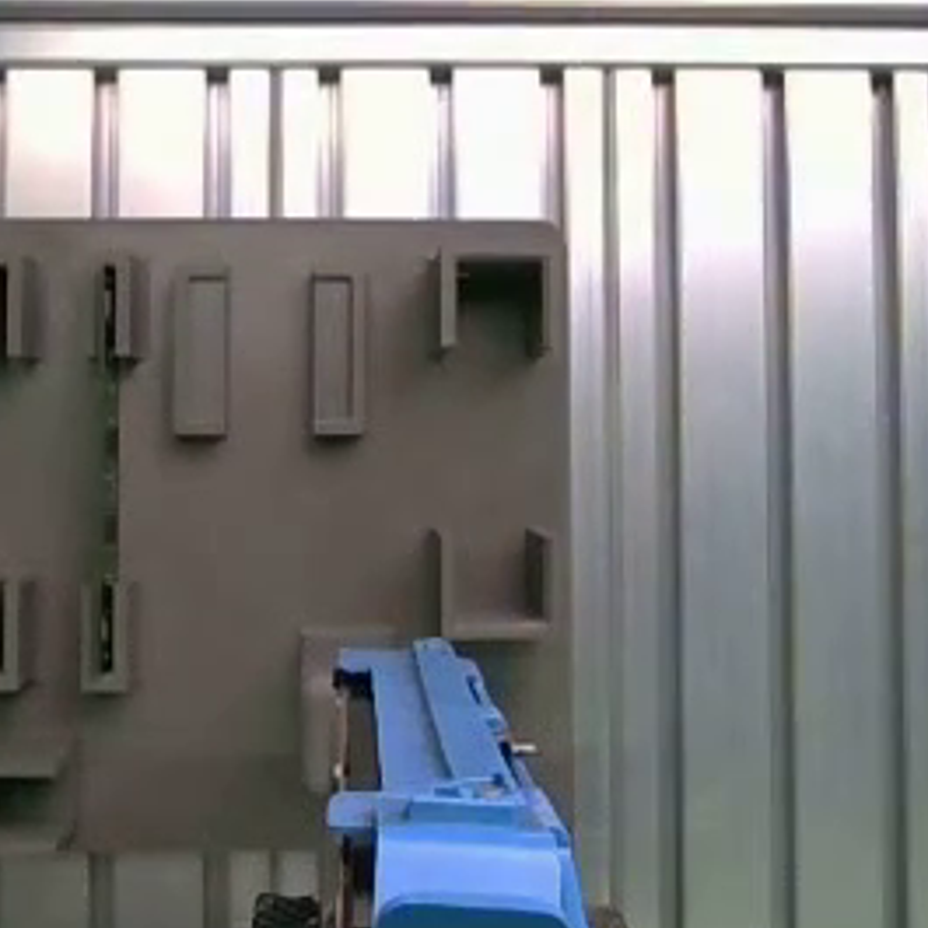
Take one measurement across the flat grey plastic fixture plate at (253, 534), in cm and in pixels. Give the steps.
Actual span ≈ 21.4 cm
Edge pixels: (269, 222), (269, 845)
Span in pixels = 845 − 222 = 623 px
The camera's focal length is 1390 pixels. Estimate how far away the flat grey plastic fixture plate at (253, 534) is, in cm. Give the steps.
Distance = focal length × actual span ÷ span in pixels = 1390 × 21.4 ÷ 623 = 47.7 cm
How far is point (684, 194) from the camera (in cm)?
49.4
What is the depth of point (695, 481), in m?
0.491
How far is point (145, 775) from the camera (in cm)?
47.2
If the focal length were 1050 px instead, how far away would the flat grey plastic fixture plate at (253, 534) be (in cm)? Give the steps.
Distance = focal length × actual span ÷ span in pixels = 1050 × 21.4 ÷ 623 = 36.1 cm
